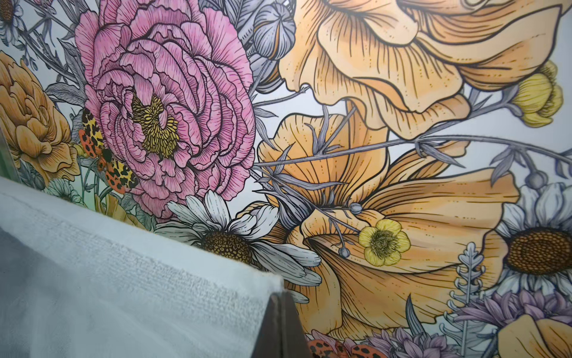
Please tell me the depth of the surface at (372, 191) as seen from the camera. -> 24.2 cm.
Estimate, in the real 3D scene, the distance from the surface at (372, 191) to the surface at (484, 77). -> 13.5 cm.
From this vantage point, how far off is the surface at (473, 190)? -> 20.7 cm.
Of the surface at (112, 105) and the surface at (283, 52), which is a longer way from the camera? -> The surface at (112, 105).
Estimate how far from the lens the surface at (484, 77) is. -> 17.9 cm.
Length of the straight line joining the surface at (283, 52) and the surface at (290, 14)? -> 3.3 cm.
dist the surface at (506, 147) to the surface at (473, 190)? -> 4.4 cm.
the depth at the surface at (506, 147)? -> 18.8 cm.
